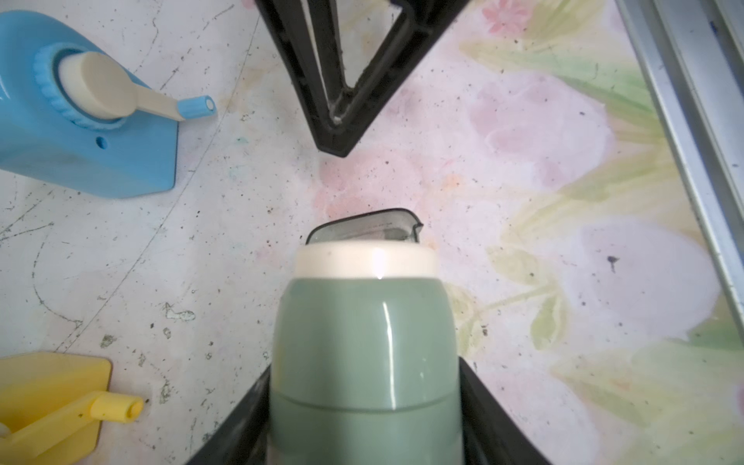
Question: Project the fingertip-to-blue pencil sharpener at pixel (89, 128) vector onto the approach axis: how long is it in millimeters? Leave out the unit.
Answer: 66

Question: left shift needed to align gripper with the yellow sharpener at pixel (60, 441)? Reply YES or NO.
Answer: YES

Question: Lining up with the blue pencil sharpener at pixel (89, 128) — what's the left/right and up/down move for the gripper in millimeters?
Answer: left 131, up 71

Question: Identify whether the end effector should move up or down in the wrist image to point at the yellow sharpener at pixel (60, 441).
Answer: down

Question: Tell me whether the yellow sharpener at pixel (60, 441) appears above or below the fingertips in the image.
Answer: below

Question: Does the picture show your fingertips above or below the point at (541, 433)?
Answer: above

